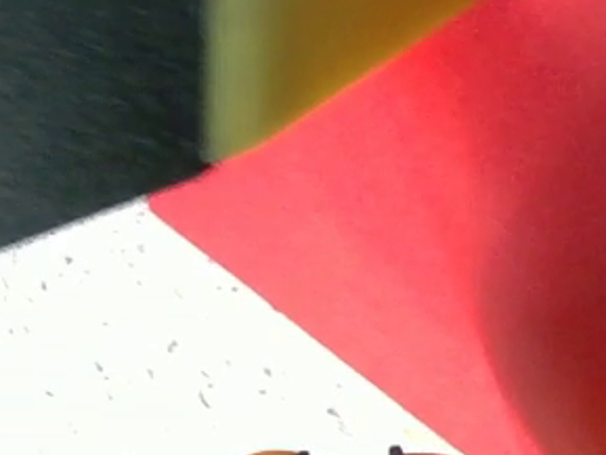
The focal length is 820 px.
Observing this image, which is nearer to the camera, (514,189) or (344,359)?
(514,189)

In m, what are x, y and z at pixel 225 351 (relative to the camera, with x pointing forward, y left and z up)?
(0.150, 0.014, -0.022)

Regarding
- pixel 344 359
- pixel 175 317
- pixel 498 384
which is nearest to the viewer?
pixel 498 384

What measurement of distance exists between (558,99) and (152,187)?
47 mm

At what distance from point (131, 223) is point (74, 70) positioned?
0.102 metres

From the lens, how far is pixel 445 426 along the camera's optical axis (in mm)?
117

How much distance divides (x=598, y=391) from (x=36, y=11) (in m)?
0.075

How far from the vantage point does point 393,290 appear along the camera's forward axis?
115 millimetres

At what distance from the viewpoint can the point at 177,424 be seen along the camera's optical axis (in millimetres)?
173

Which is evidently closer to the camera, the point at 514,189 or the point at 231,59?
the point at 231,59

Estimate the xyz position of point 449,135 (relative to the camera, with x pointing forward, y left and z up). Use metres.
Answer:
(0.098, -0.018, 0.011)

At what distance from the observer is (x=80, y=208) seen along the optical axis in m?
0.062

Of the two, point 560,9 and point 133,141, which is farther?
point 560,9

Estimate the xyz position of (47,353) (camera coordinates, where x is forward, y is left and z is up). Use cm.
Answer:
(20.8, 6.3, -3.1)

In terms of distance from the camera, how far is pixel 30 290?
202 mm

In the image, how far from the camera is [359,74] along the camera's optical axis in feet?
0.225

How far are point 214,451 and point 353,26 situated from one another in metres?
0.119

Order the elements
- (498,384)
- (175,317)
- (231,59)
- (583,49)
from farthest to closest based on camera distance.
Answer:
1. (175,317)
2. (498,384)
3. (583,49)
4. (231,59)

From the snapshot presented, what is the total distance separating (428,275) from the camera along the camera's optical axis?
10.9 cm

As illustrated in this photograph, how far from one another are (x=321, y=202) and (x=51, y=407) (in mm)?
130

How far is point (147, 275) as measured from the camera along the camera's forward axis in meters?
0.160

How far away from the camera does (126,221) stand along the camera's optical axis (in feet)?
0.521

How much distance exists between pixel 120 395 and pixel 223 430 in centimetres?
3.6
